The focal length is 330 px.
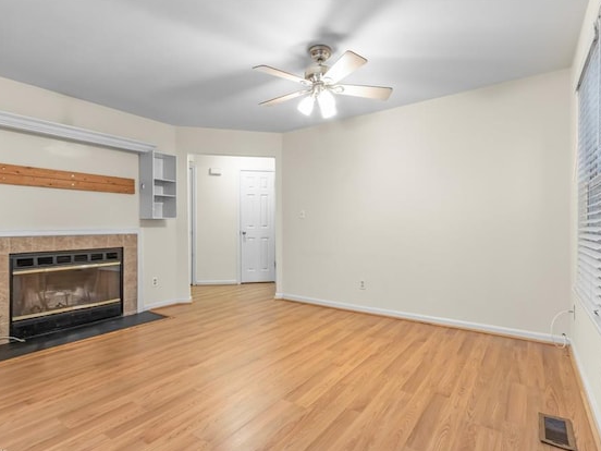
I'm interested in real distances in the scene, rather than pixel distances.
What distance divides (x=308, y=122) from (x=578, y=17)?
3039 millimetres

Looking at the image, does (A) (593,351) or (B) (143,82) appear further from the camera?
(B) (143,82)

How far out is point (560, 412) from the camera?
191 cm

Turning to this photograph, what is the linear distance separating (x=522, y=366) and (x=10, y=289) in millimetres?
4726

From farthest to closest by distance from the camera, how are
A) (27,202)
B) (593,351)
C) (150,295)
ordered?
1. (150,295)
2. (27,202)
3. (593,351)

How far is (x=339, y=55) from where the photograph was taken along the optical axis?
2.68m

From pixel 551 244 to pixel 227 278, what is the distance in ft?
16.9

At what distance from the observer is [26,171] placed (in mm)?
3480

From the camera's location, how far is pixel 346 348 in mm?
3048

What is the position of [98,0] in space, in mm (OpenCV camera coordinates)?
(-1258, -1406, 2132)

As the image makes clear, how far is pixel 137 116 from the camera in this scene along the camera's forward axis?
14.4 feet

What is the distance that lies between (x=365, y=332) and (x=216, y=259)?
12.3 ft

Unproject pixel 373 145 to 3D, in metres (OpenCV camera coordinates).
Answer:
(0.95, -1.03, 4.18)

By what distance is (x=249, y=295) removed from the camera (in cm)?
537

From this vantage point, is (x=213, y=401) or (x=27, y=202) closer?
(x=213, y=401)

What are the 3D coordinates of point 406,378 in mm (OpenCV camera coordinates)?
(794, 1140, 2403)

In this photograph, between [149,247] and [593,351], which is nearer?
[593,351]

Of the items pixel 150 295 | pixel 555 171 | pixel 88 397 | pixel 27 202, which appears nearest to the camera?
pixel 88 397

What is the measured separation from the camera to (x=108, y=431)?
189cm

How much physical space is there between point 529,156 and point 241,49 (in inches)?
112

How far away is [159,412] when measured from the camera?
2063 millimetres

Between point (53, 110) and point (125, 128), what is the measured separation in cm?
77

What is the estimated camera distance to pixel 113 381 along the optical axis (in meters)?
2.49
